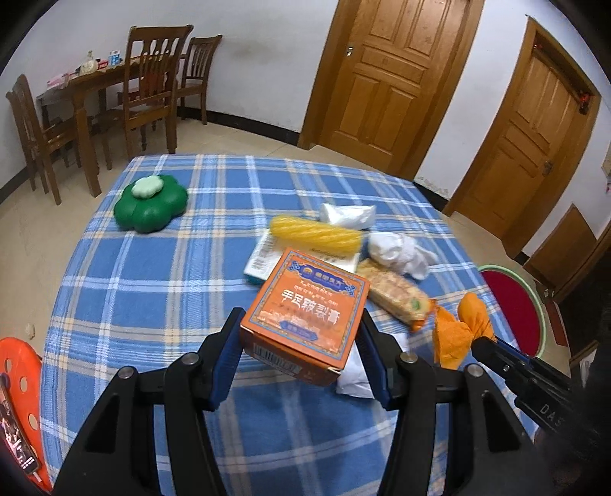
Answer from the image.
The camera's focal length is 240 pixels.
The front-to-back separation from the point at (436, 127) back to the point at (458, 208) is 0.5 meters.
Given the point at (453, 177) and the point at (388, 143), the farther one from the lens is the point at (388, 143).
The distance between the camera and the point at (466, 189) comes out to 1.5 meters.
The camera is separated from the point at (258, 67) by 1.5 meters.
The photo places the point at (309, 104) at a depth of 1.6 meters.
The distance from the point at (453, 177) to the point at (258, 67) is 1.8 meters.
